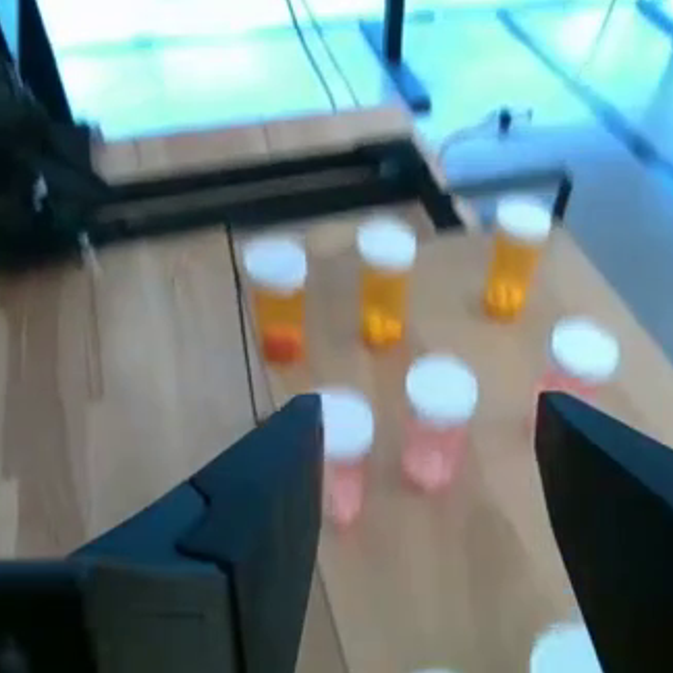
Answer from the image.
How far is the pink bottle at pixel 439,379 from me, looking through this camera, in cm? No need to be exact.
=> Approx. 25 centimetres.
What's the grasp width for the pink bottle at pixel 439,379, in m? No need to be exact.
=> Approx. 0.02 metres.
